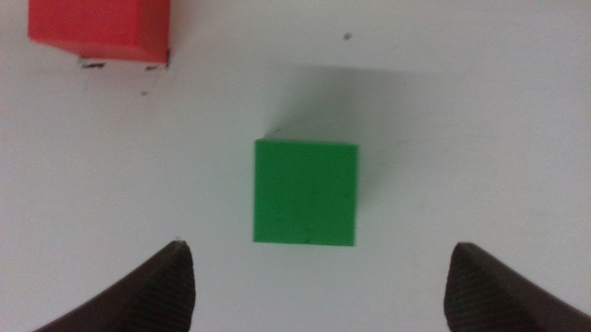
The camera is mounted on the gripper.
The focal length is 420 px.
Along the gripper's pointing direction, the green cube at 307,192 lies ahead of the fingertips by 8cm.
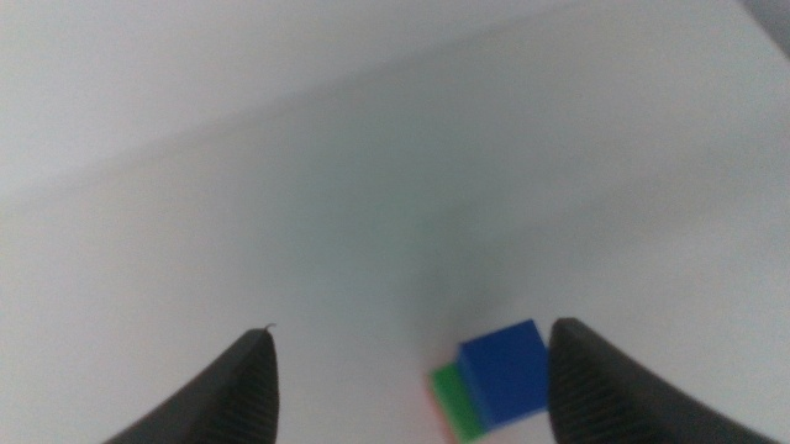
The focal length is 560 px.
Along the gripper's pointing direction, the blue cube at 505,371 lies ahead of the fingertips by 17cm.
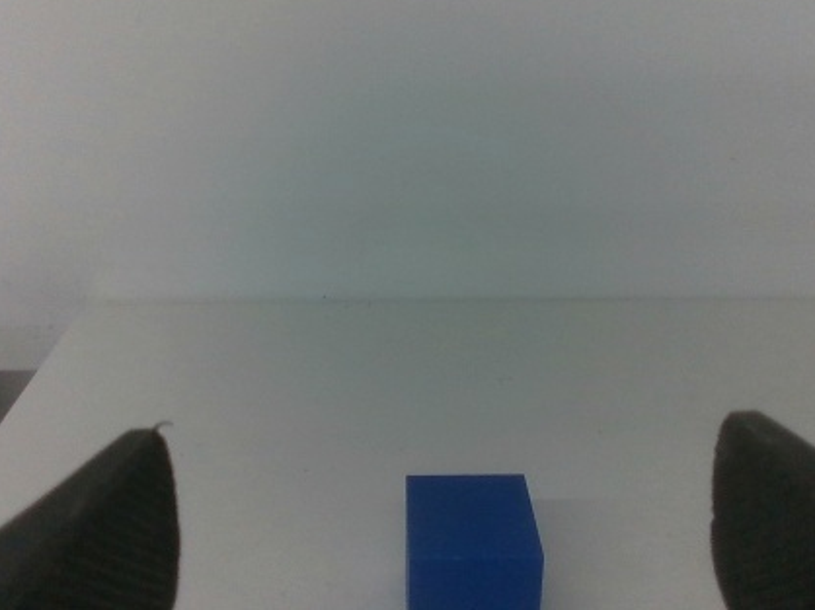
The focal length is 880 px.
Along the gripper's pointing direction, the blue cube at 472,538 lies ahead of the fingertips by 17cm.
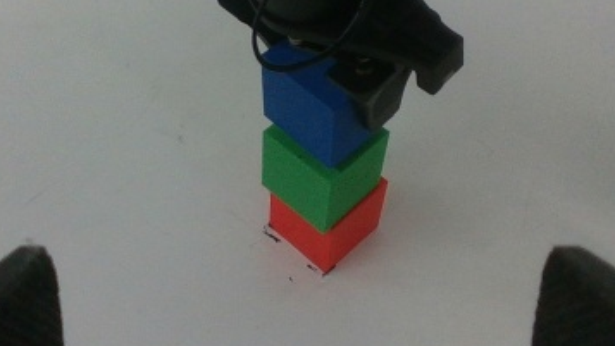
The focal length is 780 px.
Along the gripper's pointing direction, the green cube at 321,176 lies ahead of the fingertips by 27cm.
